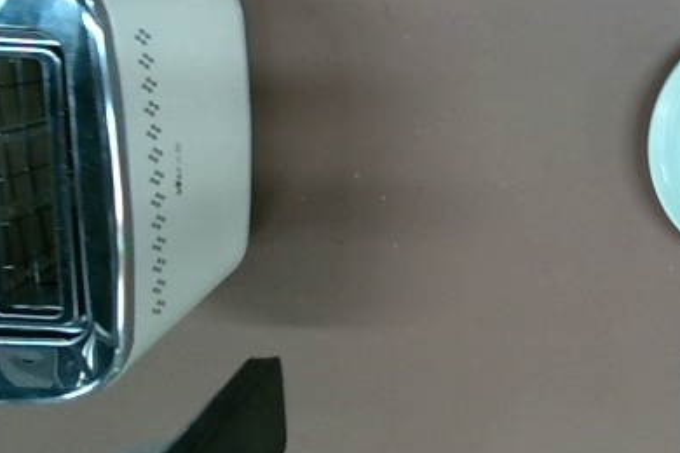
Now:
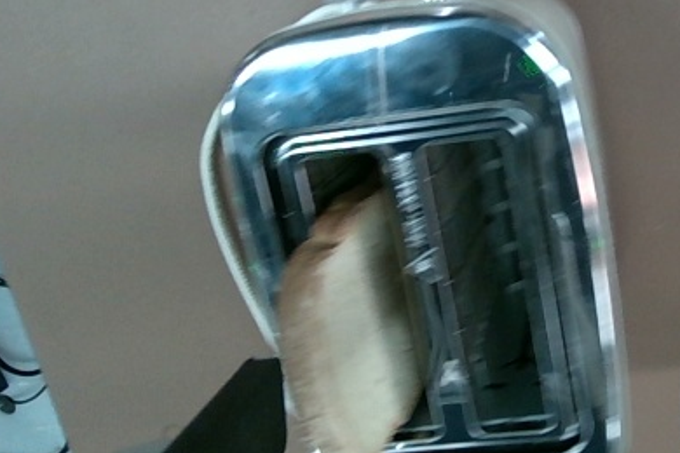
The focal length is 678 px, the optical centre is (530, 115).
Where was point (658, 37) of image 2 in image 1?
[320, 32]
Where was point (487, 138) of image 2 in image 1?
[34, 60]
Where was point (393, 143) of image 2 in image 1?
out of view
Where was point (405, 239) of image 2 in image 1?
out of view
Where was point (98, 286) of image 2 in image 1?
out of view
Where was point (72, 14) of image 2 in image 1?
out of view
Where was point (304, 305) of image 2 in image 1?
out of view
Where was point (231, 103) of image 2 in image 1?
out of view
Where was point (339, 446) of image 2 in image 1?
out of view
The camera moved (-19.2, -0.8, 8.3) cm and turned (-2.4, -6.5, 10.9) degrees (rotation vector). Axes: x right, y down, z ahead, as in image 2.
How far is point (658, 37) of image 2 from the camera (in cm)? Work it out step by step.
In image 1: (320, 32)
Lens distortion: small
Without the rotation = (320, 32) rotated by (2.4, 6.5, -10.9) degrees = (386, 39)
Disparity in x = 386 − 658 = -272 px
Pixels from centre = 386 − 530 = -144 px
Depth = (focal length × move right − pixels from centre × move ahead) / disparity = (678 × (-19.2) − (-144) × 8.3) / (-272) = (-13017.6 − (-1195.2)) / (-272) = -11822.4 / (-272) = 43.5 cm
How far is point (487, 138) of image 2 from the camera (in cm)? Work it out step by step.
In image 1: (34, 60)
Lens distortion: small
Without the rotation = (34, 60) rotated by (2.4, 6.5, -10.9) degrees = (139, 118)
Disparity in x = 139 − 487 = -348 px
Pixels from centre = 139 − 530 = -391 px
Depth = (focal length × move right − pixels from centre × move ahead) / disparity = (678 × (-19.2) − (-391) × 8.3) / (-348) = (-13017.6 − (-3245.3)) / (-348) = -9772.3 / (-348) = 28.1 cm
